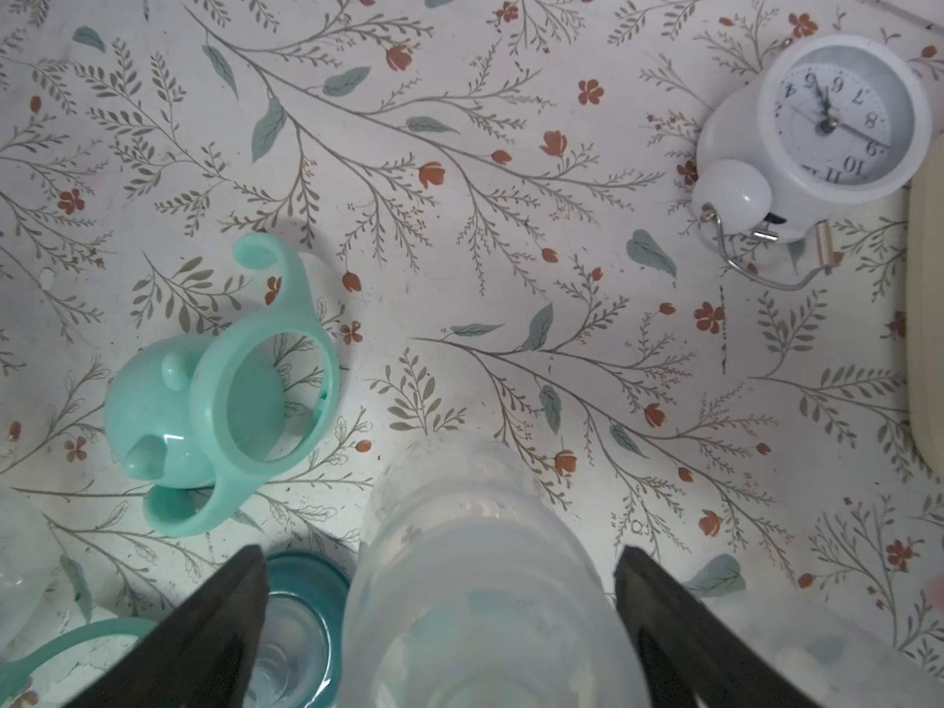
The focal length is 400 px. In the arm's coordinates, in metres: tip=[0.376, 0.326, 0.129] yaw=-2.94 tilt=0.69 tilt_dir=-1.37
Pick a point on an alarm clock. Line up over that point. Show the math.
Alarm clock: pixel (825, 134)
Where the gripper would land: (443, 505)
Offset right in the picture: about 0.191 m
Offset up in the picture: about 0.171 m
Picture right, in the arm's axes = (cos(yaw), sin(yaw)) = (cos(-2.94), sin(-2.94)) = (-0.980, -0.200)
Picture up, in the arm's axes = (-sin(yaw), cos(yaw)) = (0.200, -0.980)
Move = offset right * picture right + offset up * picture up = 0.191 * (-0.980, -0.200) + 0.171 * (0.200, -0.980) = (-0.153, -0.206) m
New position = tip + move = (0.376, 0.326) + (-0.153, -0.206) = (0.223, 0.120) m
Length of the move = sqrt((-0.153)^2 + (-0.206)^2) = 0.257 m
Lined up to begin with (within 0.02 m)? 0.257 >= 0.02, so no
